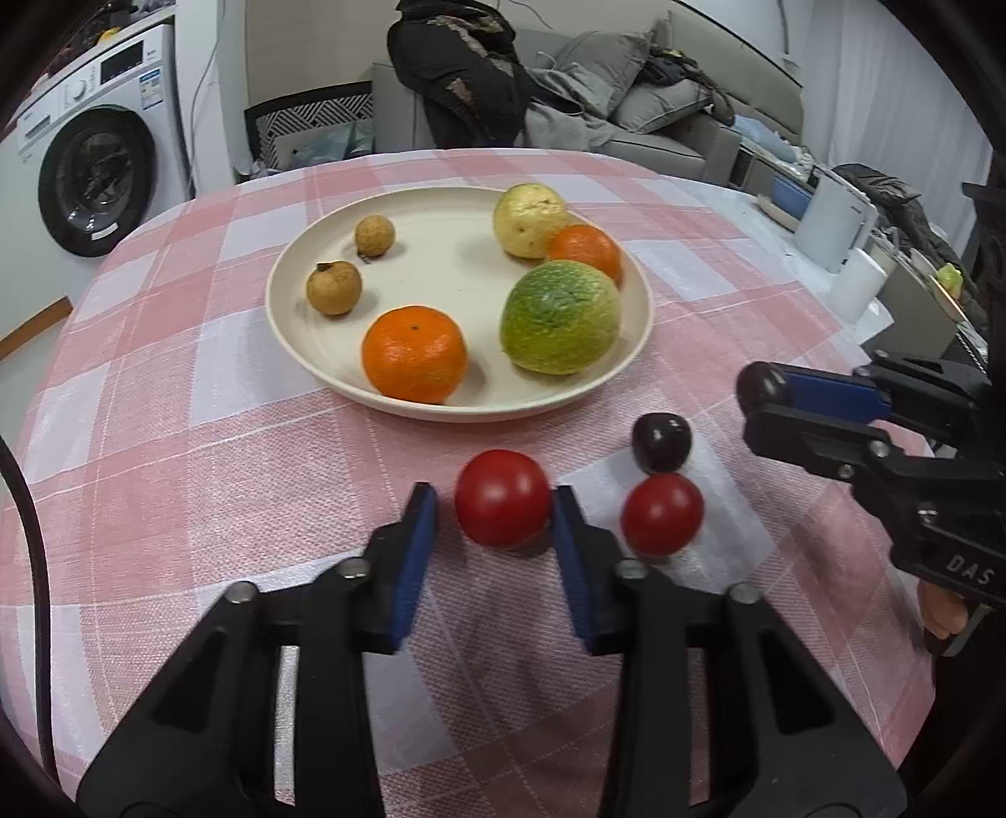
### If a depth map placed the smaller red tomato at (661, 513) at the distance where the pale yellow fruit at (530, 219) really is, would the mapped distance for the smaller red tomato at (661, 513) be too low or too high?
too high

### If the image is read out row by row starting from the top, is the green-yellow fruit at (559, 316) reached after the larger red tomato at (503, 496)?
no

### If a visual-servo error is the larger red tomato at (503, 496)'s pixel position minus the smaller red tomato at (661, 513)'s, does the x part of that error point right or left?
left

